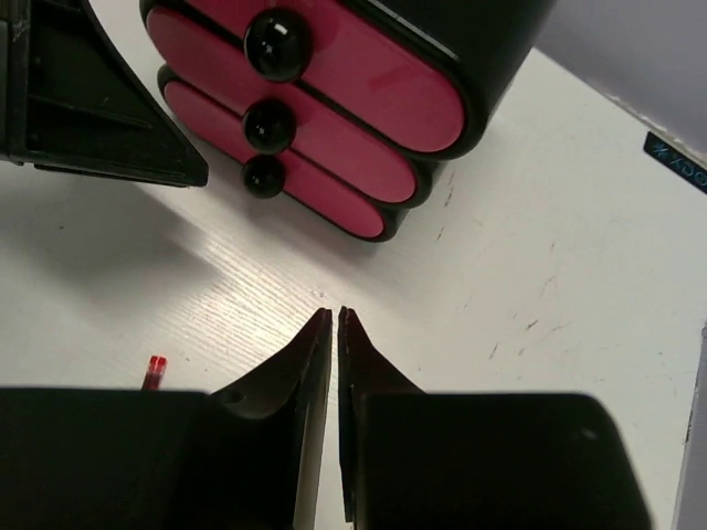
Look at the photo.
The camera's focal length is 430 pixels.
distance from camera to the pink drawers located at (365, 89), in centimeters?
20.4 cm.
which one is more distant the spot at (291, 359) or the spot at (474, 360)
The spot at (474, 360).
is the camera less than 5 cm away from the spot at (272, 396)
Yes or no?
No.
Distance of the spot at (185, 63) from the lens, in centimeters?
25.4 cm.
